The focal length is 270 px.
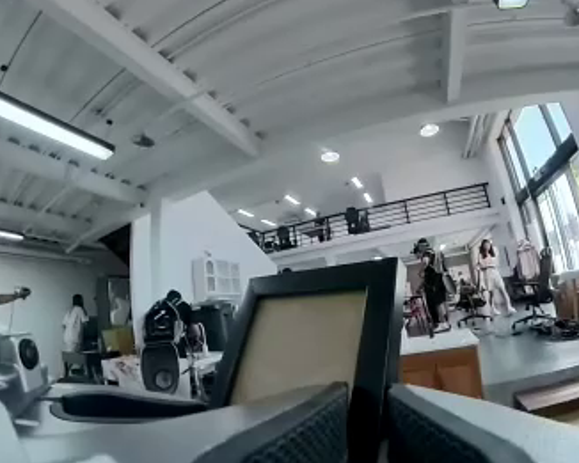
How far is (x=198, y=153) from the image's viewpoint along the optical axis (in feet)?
9.56

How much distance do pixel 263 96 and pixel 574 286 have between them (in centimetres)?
394.0

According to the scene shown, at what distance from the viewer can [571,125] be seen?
215.5 cm

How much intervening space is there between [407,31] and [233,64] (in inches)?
47.96

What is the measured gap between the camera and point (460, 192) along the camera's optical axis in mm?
5040

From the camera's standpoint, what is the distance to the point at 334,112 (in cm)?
235.1

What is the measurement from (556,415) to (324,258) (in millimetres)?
5636

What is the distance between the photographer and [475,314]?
380.9cm

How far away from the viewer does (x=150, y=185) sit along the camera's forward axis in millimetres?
3446

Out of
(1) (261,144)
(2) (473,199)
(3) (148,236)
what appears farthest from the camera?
(2) (473,199)

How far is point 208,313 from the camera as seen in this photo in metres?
3.11

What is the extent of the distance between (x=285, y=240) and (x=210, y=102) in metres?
4.87

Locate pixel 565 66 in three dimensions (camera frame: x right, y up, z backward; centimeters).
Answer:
(228.3, 159.4, -136.6)

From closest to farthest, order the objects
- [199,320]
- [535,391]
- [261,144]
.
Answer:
[535,391] < [261,144] < [199,320]

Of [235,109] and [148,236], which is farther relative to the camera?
[148,236]

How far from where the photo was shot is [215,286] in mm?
4800

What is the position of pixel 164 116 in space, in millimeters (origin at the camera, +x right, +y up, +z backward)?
(-1003, 890, -2057)

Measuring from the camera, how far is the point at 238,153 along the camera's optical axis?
2786 mm

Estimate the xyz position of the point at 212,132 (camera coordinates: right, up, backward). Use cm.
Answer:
(-75.4, 93.5, -256.8)

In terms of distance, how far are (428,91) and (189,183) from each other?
262.5 cm

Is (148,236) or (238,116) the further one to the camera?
(148,236)

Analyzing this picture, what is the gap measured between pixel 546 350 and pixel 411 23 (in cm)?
304.4
